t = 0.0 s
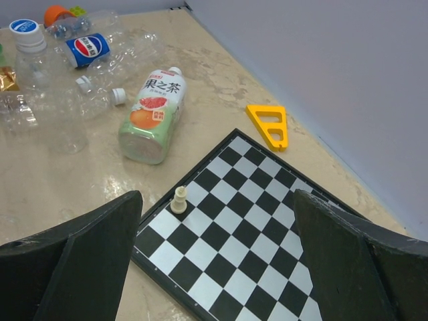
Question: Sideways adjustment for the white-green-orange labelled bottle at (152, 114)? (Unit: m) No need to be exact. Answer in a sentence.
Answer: That's 0.11 m left.

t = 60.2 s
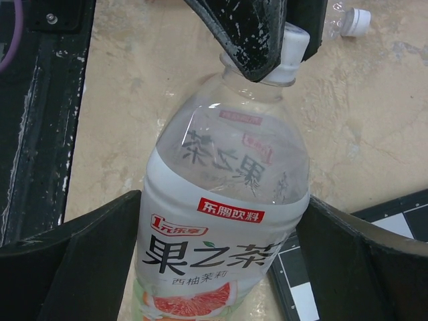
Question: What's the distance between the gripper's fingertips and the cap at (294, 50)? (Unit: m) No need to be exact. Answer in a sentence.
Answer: The fingertips are 0.09 m from the cap at (294, 50).

